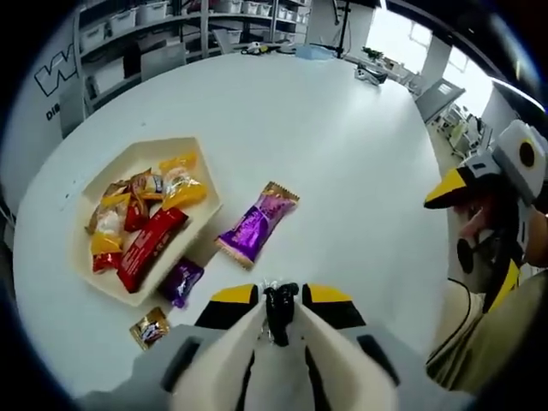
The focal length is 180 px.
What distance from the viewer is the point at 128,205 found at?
14.2 centimetres

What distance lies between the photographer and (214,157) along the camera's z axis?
0.732ft

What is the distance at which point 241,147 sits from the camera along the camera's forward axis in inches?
9.33

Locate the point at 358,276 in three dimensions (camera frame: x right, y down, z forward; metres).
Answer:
(0.076, 0.066, 0.148)

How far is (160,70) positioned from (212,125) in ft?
5.188

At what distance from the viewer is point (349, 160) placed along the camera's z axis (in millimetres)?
243

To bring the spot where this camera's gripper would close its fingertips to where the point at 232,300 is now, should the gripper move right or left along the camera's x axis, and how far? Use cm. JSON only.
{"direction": "left", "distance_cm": 2.1}

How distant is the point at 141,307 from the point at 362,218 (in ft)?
0.805

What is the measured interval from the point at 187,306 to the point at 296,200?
14.4 cm

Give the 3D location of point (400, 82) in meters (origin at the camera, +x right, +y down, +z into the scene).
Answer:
(1.996, -1.995, 1.907)

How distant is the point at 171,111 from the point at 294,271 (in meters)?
0.390

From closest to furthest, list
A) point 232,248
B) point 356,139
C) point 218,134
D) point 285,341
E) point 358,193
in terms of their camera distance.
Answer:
point 285,341 → point 232,248 → point 358,193 → point 218,134 → point 356,139

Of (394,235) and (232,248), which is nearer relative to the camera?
(232,248)

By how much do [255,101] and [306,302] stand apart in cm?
37.2

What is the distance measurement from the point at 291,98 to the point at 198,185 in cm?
30.9

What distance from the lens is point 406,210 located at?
0.655ft

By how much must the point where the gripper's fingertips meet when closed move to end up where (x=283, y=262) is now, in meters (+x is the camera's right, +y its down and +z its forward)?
(0.008, 0.000, 0.029)

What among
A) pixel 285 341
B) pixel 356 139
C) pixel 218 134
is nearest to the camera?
pixel 285 341

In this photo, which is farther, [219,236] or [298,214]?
[298,214]

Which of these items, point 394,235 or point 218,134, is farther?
point 218,134

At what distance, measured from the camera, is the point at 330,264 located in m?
0.155

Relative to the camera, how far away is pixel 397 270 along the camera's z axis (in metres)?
0.152

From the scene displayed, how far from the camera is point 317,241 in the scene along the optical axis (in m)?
0.167

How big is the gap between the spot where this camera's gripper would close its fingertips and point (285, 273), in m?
0.026

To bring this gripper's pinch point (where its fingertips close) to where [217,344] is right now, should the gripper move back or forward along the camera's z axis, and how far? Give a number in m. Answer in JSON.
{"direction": "back", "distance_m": 0.079}

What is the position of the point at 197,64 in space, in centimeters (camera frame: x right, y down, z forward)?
(-41.1, -72.1, 64.7)

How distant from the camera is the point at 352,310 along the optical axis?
6.9cm
